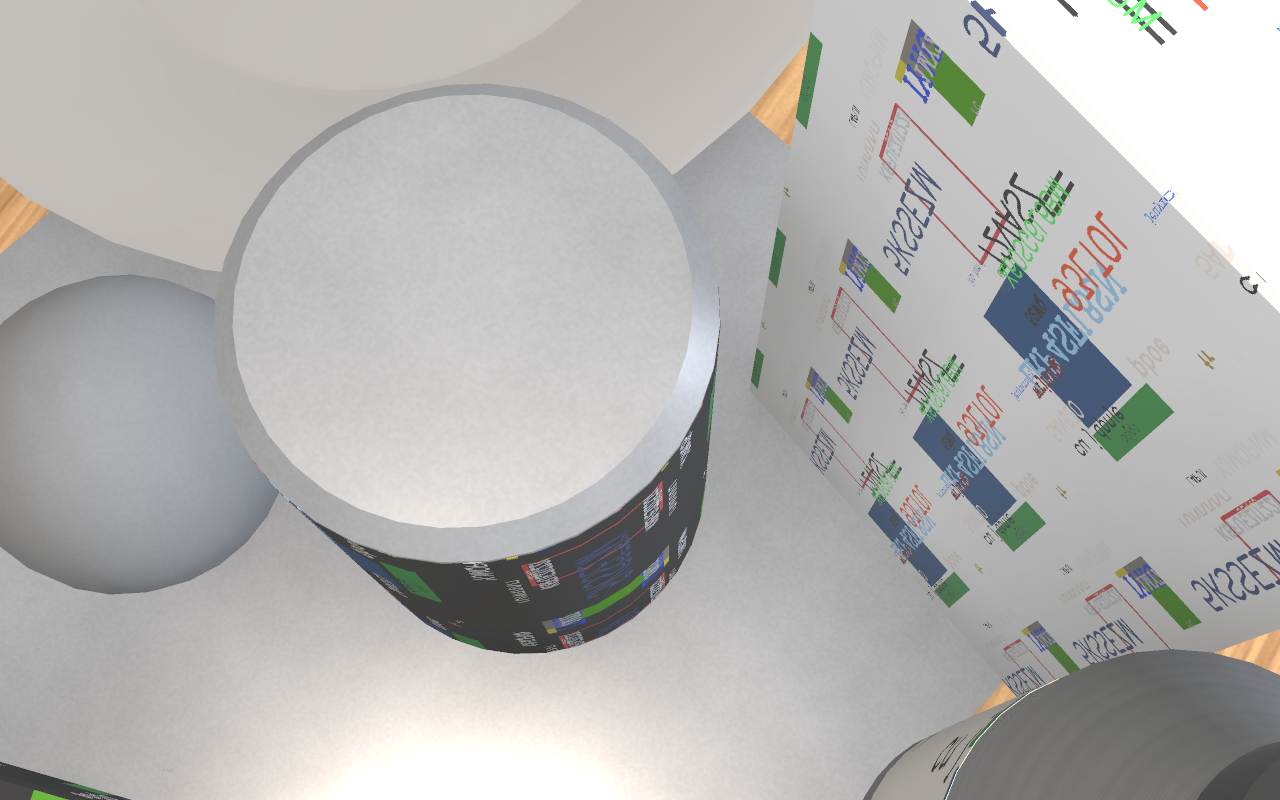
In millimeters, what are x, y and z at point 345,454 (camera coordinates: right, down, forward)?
(-41, 8, 209)

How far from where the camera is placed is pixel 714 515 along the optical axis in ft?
1.04

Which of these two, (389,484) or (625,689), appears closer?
(389,484)

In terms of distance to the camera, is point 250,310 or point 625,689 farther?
point 625,689

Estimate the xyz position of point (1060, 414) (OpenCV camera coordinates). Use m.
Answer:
(0.054, 0.002, 0.194)

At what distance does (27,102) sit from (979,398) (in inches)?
9.02

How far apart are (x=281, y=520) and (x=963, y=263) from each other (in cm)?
18.0

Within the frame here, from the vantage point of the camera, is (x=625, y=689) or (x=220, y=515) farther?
(x=625, y=689)

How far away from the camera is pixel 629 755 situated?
0.997ft

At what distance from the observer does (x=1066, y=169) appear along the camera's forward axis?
0.15 meters

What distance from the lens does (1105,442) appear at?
0.618 ft

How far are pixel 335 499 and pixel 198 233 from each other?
13.5 centimetres

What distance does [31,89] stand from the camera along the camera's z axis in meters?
0.34

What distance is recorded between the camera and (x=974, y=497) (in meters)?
0.24

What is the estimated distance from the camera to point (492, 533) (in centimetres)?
20.6

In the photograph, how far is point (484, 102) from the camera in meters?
0.22

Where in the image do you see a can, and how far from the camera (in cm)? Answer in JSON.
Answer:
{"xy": [480, 359], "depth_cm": 21.3}

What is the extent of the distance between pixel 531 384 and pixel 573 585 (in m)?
0.04
